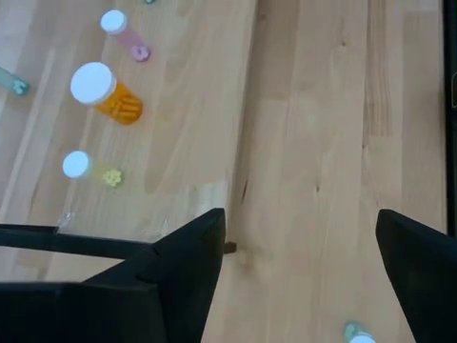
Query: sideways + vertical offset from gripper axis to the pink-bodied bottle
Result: Left: 0.183 meters and up: 0.098 meters.
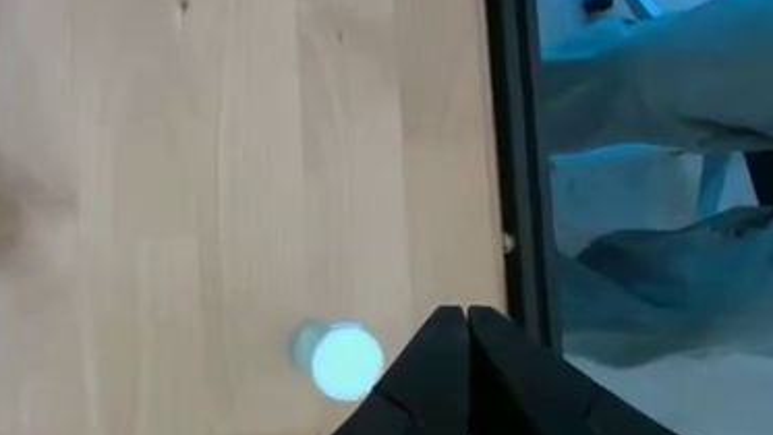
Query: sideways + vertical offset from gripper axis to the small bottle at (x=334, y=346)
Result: Left: 0.033 meters and down: 0.068 meters.
